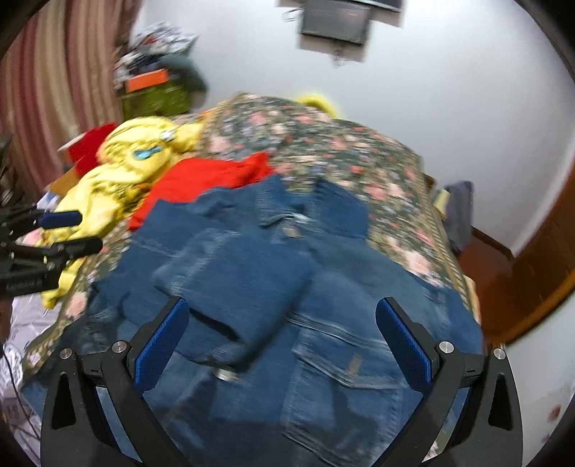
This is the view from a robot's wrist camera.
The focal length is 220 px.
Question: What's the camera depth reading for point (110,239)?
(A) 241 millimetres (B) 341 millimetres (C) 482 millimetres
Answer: B

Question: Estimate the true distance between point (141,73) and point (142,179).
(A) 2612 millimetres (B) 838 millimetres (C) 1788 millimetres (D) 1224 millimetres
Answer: D

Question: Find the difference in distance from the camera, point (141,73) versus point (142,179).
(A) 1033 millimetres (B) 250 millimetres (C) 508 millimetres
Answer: C

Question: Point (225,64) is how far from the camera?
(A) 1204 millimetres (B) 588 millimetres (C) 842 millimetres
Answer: A

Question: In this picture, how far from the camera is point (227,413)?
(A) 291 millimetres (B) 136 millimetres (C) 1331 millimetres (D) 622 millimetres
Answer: B

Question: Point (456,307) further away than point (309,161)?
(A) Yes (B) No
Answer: B

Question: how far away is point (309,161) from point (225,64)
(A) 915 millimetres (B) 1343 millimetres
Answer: B

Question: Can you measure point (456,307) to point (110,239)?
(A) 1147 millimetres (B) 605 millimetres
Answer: B

